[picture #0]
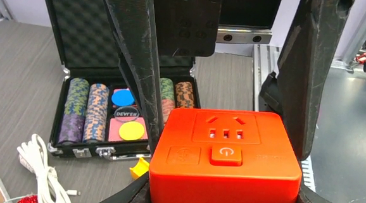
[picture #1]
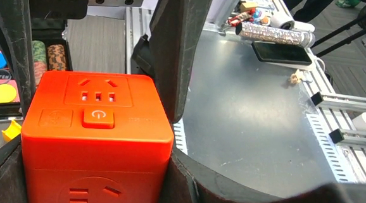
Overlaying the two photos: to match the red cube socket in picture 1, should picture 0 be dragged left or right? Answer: left
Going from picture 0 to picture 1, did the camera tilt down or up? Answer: down
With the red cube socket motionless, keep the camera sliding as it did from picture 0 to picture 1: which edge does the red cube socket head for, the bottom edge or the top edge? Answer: the top edge
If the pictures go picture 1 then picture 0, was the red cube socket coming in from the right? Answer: no
